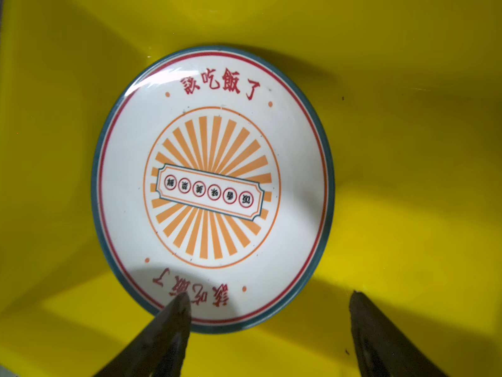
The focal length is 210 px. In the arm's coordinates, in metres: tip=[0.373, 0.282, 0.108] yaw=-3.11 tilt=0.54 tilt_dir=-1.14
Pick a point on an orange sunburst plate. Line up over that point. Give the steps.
Orange sunburst plate: at (210, 189)
Where the gripper would land: (288, 263)
Error right in the picture: about -0.066 m
Error up in the picture: about 0.048 m
Picture right, in the arm's axes = (cos(yaw), sin(yaw)) = (cos(-3.11), sin(-3.11)) = (-1.000, -0.032)
Picture up, in the arm's axes = (-sin(yaw), cos(yaw)) = (0.032, -1.000)
Move = error right * picture right + error up * picture up = -0.066 * (-1.000, -0.032) + 0.048 * (0.032, -1.000) = (0.068, -0.046) m
Target = tip + move = (0.373, 0.282) + (0.068, -0.046) = (0.441, 0.236) m
Distance to move = sqrt(0.068^2 + (-0.046)^2) = 0.082 m
Lined up before moving (within 0.02 m)? 0.082 >= 0.02, so no
